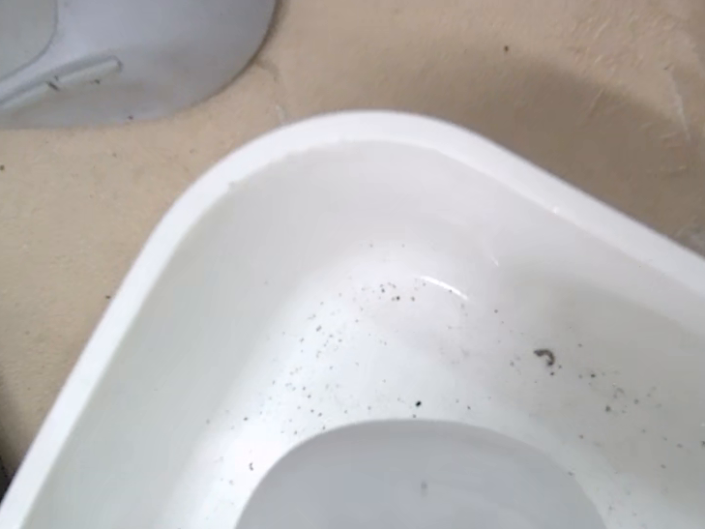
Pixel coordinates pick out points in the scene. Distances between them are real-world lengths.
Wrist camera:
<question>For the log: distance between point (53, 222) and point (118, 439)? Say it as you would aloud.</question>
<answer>nine centimetres</answer>
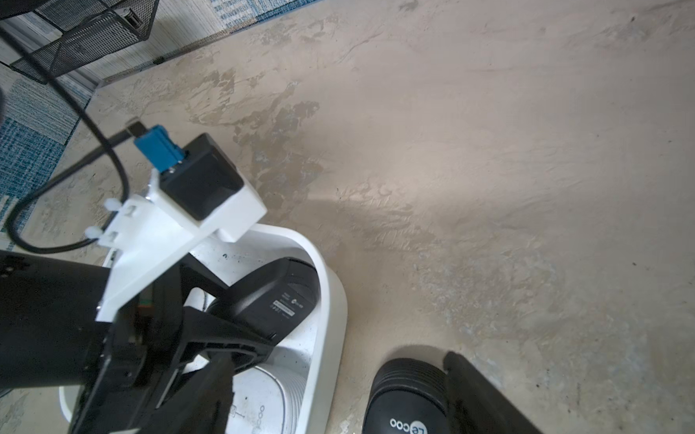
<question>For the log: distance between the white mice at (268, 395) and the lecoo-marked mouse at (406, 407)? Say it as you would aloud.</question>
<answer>ten centimetres</answer>
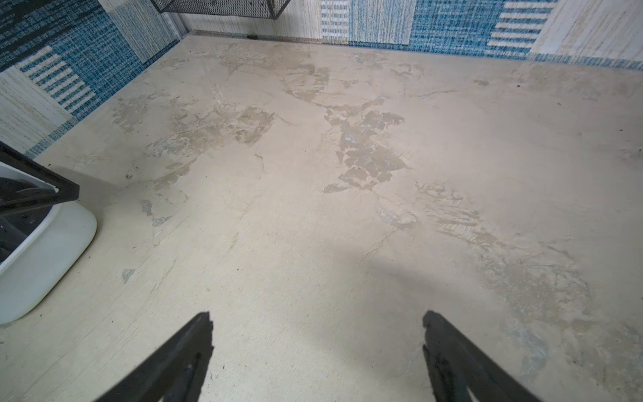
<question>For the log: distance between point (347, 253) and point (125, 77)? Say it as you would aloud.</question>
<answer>seventy-two centimetres</answer>
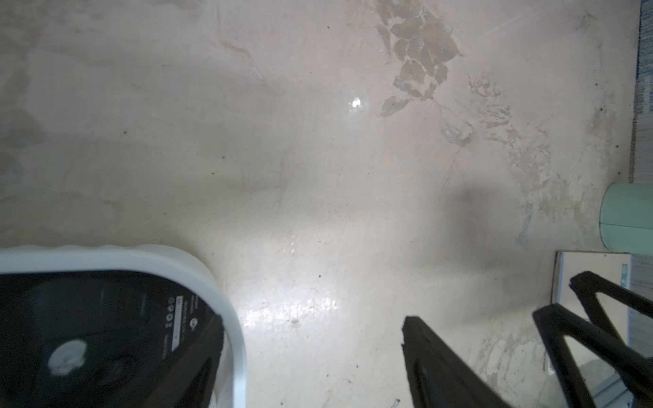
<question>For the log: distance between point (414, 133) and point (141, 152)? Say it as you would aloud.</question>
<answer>twenty centimetres</answer>
